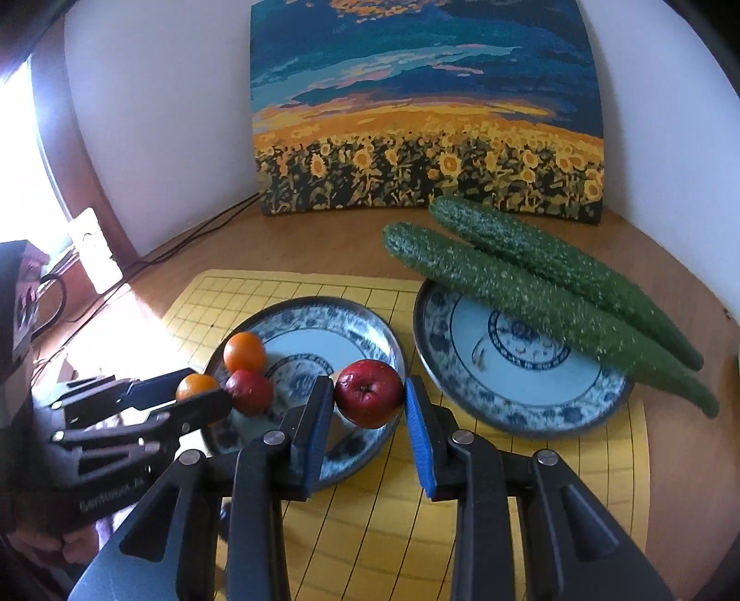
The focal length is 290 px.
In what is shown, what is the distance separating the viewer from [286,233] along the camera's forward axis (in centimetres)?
34.9

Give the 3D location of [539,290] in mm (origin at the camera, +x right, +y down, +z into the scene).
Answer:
(102, -13, 151)

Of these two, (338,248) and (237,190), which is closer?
(338,248)

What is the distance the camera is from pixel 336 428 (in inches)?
6.30

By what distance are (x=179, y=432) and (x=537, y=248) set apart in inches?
9.73

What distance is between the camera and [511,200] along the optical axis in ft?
1.00

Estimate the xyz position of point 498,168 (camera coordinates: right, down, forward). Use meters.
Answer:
(0.155, -0.174, 0.290)

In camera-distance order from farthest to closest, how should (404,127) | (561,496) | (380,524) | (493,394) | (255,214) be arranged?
1. (255,214)
2. (404,127)
3. (493,394)
4. (380,524)
5. (561,496)

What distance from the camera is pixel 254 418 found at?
0.17 m

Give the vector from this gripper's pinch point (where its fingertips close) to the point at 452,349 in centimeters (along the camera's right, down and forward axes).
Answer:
(5.3, -1.1, 5.3)

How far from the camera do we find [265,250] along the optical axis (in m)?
0.33

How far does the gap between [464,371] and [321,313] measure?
115mm

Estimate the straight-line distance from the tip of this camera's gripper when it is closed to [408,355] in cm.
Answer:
6.9

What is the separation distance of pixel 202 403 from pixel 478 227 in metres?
0.23

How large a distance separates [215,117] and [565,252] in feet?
1.70

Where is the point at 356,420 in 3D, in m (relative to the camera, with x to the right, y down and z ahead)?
(-0.006, 0.046, 0.114)

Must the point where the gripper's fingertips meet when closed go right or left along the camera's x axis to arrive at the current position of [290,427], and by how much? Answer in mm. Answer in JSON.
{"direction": "left", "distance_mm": 27}

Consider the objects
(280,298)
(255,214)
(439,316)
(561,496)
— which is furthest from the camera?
(255,214)

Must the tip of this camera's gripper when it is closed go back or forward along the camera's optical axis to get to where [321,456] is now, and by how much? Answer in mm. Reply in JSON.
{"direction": "back", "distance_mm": 44}

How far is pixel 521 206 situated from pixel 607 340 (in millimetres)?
240

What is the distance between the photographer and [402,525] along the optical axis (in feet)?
0.39

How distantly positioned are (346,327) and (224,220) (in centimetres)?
35.9

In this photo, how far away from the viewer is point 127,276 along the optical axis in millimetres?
374

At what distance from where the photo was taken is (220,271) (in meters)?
0.31

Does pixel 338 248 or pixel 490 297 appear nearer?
pixel 490 297

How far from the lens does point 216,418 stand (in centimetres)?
13.4

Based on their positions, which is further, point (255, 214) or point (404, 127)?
point (255, 214)
